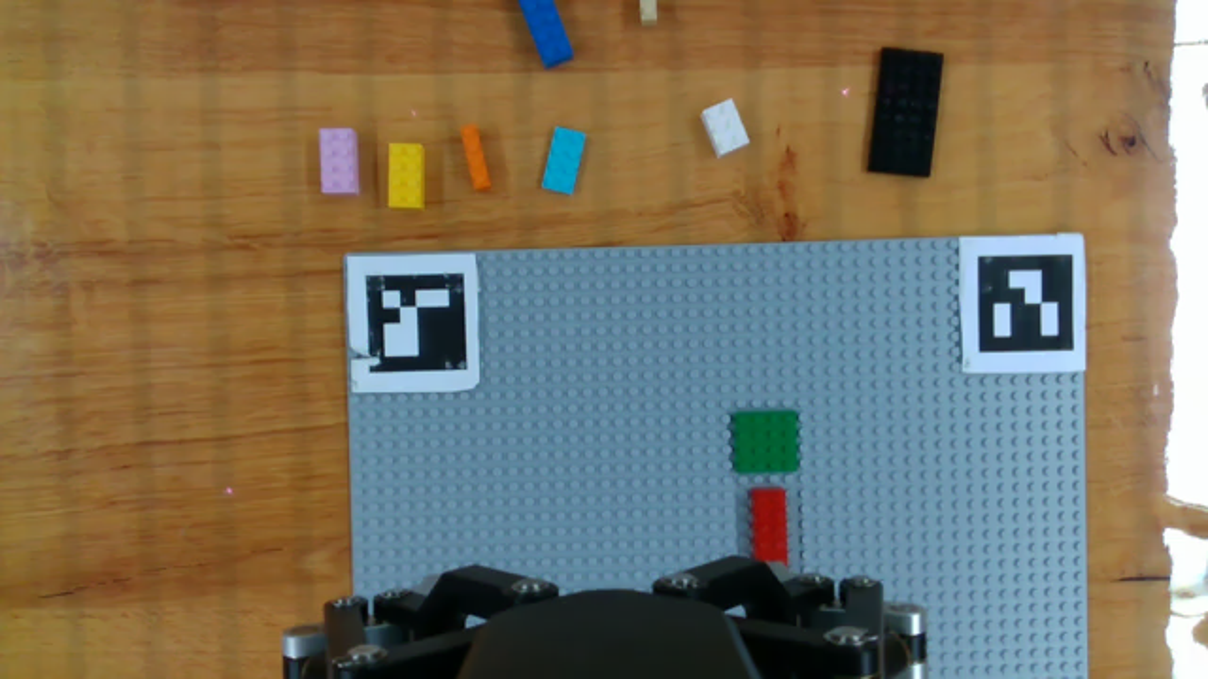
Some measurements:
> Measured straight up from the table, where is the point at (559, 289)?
~0 mm
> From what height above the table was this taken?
~445 mm
